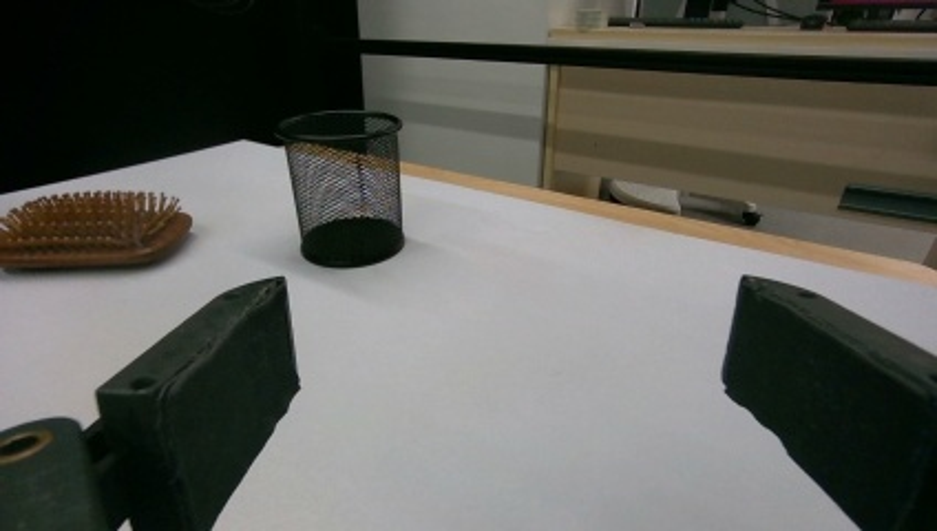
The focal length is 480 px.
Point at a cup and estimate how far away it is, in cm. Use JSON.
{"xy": [339, 142], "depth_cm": 31.3}
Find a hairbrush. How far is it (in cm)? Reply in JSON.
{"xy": [87, 228], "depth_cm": 35.9}
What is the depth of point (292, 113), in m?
1.603
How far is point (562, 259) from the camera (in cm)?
36.9
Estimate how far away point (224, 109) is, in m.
1.493
